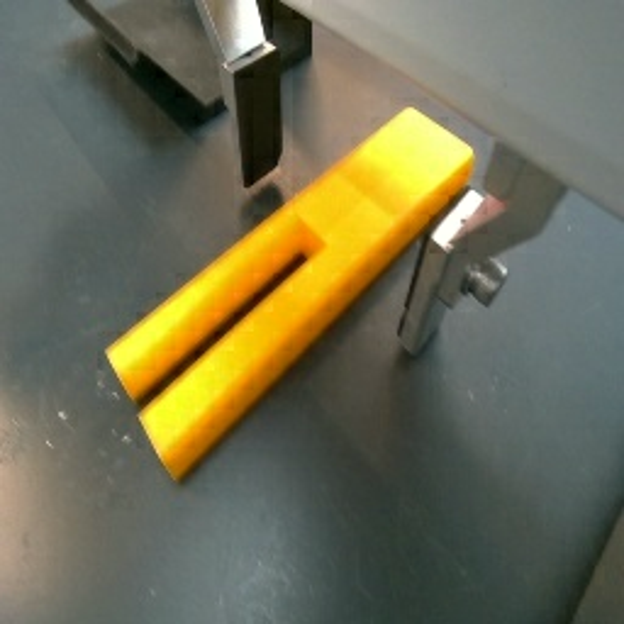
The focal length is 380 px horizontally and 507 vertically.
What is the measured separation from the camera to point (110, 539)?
4.25 inches

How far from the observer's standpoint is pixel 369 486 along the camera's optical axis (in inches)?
4.46

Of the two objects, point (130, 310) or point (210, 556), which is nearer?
point (210, 556)

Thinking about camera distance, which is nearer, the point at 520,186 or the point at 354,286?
the point at 520,186

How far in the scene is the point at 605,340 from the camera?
0.442 ft

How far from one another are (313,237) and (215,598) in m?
0.093

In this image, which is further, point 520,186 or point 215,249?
point 215,249

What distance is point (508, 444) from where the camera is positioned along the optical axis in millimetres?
118

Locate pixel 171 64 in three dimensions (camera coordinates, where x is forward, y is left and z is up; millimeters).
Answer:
(215, 75, 107)

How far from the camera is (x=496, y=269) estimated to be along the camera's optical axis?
0.134 metres

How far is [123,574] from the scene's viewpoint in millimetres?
104

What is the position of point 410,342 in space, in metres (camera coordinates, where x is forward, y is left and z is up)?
(0.127, -0.035, -0.007)

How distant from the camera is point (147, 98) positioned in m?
0.213

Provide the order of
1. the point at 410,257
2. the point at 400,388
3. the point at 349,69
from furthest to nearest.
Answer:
the point at 349,69 → the point at 410,257 → the point at 400,388

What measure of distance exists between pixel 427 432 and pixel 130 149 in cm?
17.1

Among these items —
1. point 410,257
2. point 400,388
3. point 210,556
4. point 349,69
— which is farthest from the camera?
point 349,69

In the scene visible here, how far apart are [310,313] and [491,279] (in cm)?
6.5

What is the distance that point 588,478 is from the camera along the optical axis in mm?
113

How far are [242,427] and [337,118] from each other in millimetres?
135

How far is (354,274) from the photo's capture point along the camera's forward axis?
0.441ft

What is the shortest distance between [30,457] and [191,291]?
0.208ft

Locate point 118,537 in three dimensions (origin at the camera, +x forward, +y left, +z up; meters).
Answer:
(0.108, 0.053, -0.048)

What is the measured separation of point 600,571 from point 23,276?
0.207 metres
